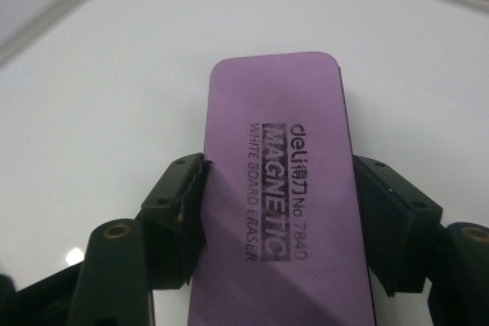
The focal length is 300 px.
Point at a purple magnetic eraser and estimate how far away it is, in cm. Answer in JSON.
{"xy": [281, 276], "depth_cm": 7.4}
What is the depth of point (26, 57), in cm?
17.9
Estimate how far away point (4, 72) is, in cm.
17.6
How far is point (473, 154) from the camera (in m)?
0.12
